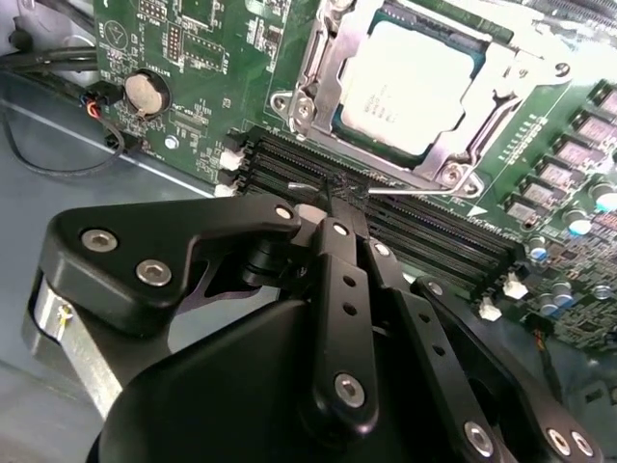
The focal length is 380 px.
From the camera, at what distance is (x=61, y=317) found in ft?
0.231

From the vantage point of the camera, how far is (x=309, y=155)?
0.183m

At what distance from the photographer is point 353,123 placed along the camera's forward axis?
0.161 meters

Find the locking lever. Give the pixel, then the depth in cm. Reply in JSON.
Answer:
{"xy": [419, 190], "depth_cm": 17.5}

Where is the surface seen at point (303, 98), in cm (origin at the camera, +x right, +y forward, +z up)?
(-0.2, 16.3, 5.6)

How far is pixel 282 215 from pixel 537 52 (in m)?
0.105

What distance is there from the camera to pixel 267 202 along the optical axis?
0.374 ft

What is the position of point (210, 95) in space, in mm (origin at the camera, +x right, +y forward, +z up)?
(-46, 182, 64)

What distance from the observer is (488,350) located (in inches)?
3.89

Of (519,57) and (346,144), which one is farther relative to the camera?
(346,144)

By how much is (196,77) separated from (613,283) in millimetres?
219

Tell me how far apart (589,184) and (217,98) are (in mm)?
166

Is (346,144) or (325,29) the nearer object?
(325,29)

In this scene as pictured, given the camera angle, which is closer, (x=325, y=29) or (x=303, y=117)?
(x=325, y=29)

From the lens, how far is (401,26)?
5.31 inches

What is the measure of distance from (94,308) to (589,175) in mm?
177

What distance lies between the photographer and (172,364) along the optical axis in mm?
61

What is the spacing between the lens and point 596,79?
5.20 inches
